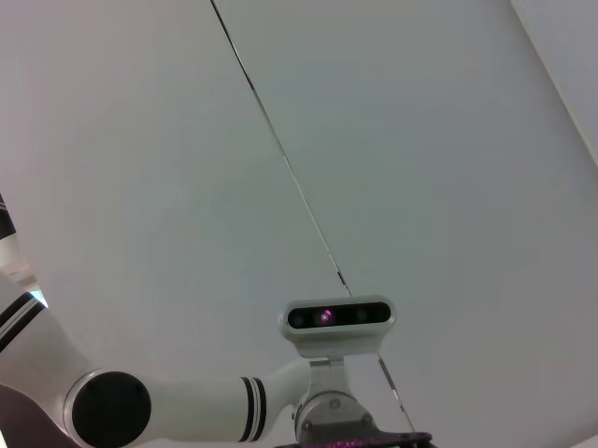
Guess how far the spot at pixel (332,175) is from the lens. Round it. approx. 81cm
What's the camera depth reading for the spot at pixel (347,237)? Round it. approx. 80cm
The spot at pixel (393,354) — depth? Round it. approx. 80cm
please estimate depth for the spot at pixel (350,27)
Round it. approx. 80cm
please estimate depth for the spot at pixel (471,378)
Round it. approx. 79cm
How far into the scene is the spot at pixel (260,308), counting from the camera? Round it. approx. 80cm
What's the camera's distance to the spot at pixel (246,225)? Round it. approx. 81cm
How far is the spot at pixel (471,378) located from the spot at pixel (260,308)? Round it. approx. 31cm
